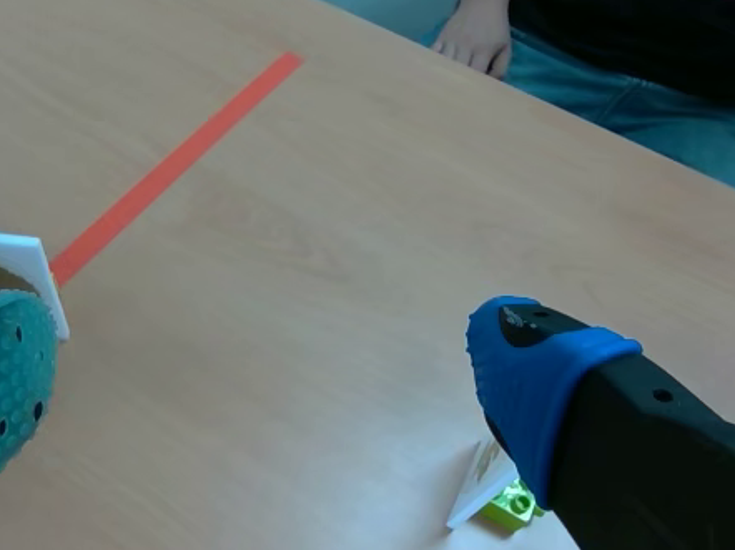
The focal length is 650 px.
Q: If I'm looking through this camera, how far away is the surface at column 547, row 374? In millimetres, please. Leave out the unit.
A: 102
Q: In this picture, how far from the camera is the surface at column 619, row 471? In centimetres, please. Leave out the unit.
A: 8.7
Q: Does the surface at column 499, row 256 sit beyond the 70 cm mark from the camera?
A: no
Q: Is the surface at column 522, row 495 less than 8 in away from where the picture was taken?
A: no
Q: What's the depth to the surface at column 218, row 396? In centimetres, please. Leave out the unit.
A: 38.9
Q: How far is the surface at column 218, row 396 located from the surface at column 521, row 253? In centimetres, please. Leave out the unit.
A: 25.2
